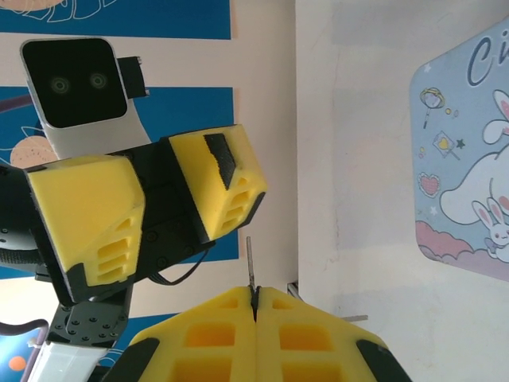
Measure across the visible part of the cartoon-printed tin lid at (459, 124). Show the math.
Physical size ≈ 12.7 cm
Opposite edges: (459, 45), (459, 267)
Size in the image = 267 - 45 = 222 px
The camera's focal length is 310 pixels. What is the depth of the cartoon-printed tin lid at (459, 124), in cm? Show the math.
Distance from the camera = focal length × physical size / size in the image = 310 × 12.7 / 222 = 17.7 cm
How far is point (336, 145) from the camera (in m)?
0.499
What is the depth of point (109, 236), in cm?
9.7
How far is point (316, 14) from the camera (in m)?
0.554
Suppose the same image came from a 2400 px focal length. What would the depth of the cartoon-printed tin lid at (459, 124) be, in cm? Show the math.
Distance from the camera = focal length × physical size / size in the image = 2400 × 12.7 / 222 = 137.3 cm
